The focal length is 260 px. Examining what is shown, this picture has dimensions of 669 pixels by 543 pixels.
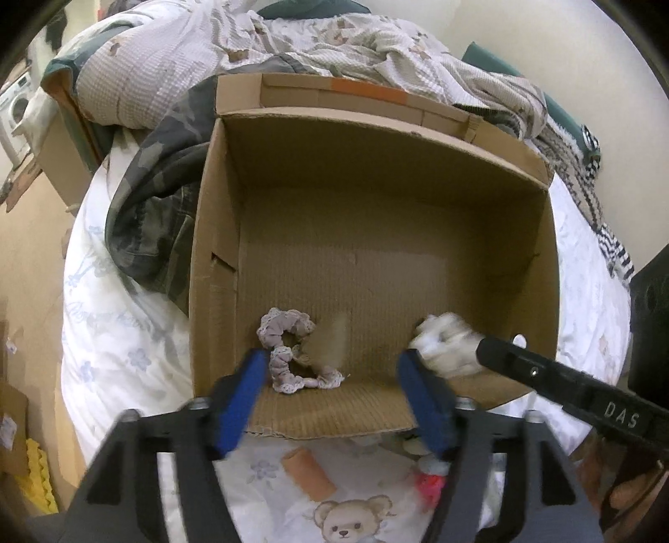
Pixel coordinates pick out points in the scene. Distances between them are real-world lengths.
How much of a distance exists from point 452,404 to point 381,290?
16.5cm

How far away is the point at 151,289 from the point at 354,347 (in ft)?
0.660

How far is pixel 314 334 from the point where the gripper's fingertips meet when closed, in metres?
0.080

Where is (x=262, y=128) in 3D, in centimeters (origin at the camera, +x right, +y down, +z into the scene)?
(-4.3, -9.6, 13.5)

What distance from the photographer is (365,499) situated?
170 mm

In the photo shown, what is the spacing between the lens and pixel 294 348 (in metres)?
0.207

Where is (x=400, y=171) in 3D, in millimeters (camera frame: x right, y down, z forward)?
(56, -91, 190)

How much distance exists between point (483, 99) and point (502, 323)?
730 mm

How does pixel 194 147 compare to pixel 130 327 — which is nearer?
pixel 130 327

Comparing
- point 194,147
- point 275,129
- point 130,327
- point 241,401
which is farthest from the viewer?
point 194,147

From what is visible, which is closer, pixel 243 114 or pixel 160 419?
pixel 160 419

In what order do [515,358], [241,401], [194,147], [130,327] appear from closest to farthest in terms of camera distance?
1. [241,401]
2. [515,358]
3. [130,327]
4. [194,147]

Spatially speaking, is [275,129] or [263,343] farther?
[263,343]

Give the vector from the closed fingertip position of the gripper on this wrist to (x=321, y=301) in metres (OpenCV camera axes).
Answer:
(-0.009, -0.019, 0.093)

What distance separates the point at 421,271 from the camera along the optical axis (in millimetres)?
244

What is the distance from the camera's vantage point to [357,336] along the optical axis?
0.734 ft

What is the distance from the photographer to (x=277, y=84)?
0.235 meters

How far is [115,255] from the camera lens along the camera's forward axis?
0.551 feet

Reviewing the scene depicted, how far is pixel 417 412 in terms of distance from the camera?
0.283ft

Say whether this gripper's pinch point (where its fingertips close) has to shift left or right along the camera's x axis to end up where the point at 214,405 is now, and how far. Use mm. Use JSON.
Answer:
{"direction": "left", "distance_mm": 39}

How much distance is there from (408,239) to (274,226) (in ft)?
0.427

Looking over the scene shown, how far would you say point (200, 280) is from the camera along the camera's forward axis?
121 mm

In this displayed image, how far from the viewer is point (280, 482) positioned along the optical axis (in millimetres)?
166

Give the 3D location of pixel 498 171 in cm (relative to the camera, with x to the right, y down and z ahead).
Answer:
(13.5, -9.1, 16.2)

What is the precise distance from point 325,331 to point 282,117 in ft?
0.534

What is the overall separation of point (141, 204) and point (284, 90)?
20.6 centimetres

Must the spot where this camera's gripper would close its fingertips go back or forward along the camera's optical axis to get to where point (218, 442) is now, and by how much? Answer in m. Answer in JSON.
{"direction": "back", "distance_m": 0.070}
